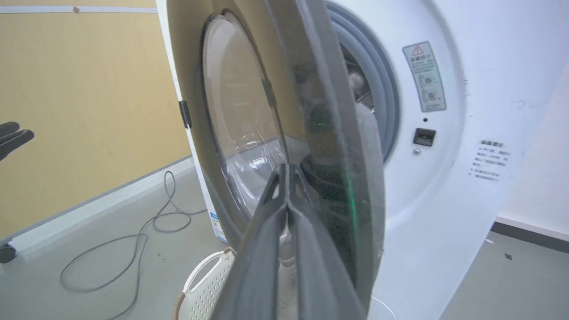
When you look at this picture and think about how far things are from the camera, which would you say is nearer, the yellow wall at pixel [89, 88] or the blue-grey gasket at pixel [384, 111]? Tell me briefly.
The blue-grey gasket, by the look of it.

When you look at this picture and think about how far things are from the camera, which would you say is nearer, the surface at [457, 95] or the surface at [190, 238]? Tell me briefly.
The surface at [457, 95], by the look of it.

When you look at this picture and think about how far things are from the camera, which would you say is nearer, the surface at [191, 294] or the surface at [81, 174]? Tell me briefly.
The surface at [191, 294], by the look of it.

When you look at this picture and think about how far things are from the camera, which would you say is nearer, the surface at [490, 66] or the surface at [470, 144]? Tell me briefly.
The surface at [490, 66], by the look of it.

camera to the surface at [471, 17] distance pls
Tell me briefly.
About 19.5 centimetres from the camera.

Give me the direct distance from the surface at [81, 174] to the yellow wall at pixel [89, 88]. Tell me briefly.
About 34.1 centimetres.

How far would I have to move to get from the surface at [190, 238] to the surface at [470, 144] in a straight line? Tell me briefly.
81.4 centimetres

